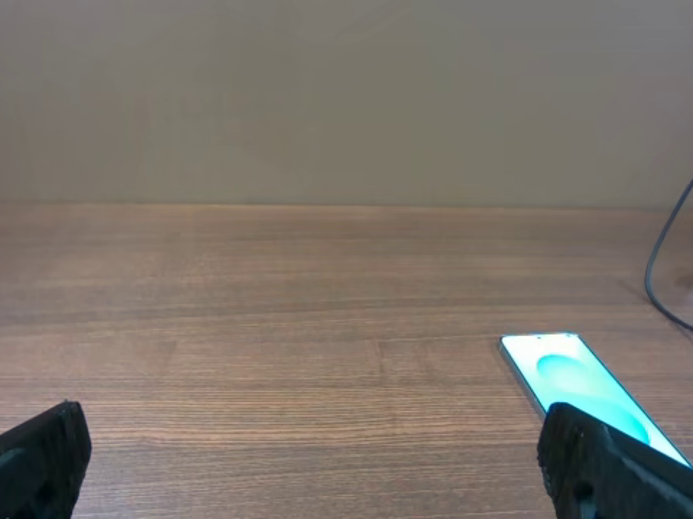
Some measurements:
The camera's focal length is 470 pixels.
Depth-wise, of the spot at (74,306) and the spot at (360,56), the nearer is the spot at (74,306).
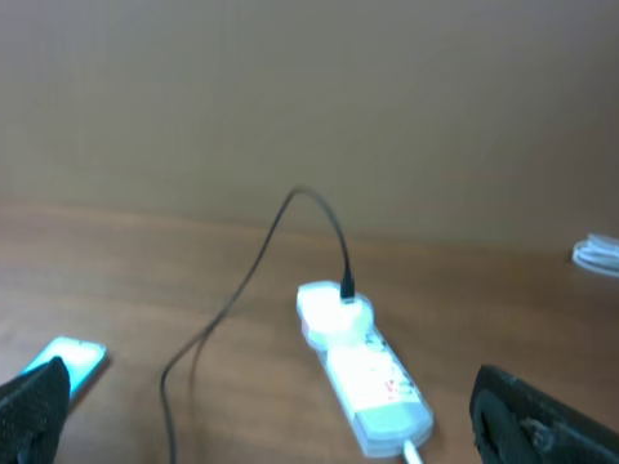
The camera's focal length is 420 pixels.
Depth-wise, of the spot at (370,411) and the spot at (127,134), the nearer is the spot at (370,411).
